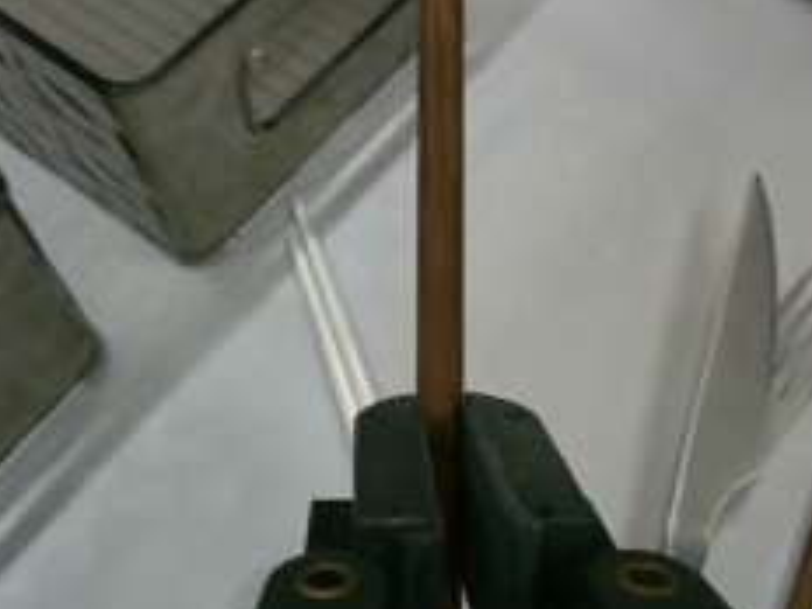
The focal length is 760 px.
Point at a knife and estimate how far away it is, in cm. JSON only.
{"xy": [715, 470], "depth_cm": 20.5}
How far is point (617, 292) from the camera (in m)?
0.242
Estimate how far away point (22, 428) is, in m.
0.217
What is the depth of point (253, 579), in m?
0.209
